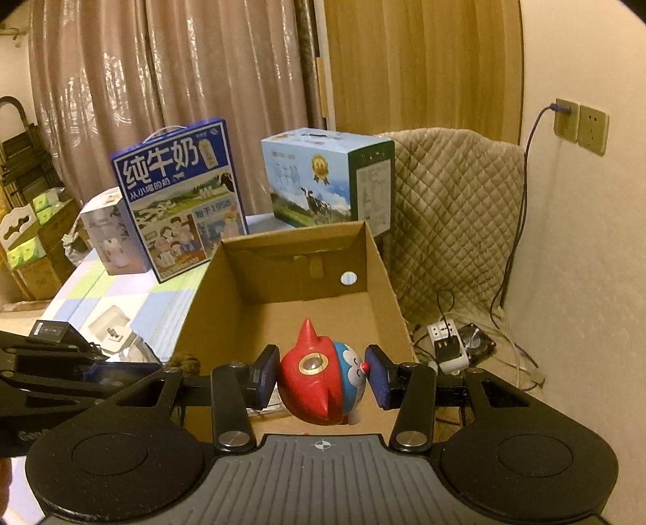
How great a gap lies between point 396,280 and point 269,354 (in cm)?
69.5

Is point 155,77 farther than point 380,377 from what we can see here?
Yes

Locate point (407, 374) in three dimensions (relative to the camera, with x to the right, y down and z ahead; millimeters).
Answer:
(29, 32, 96)

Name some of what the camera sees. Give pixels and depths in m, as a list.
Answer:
- quilted chair [452, 210]: 0.696 m
- open cardboard box [283, 319]: 0.461 m

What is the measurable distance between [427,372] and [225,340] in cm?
34.3

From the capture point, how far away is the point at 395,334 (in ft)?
0.97

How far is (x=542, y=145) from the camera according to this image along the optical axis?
54.6cm

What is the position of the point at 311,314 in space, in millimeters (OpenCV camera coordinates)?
(-16, 54, 465)

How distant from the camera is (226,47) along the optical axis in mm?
1112

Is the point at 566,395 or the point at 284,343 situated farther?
the point at 566,395

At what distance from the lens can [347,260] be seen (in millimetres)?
450

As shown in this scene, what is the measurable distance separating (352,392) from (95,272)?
0.81m

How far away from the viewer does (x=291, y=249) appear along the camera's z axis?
0.43 metres

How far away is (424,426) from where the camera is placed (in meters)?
0.06

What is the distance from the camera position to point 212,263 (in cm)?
37.9

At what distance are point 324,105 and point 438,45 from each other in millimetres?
508

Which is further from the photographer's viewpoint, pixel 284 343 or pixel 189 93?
pixel 189 93

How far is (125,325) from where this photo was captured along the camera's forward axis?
0.48 m
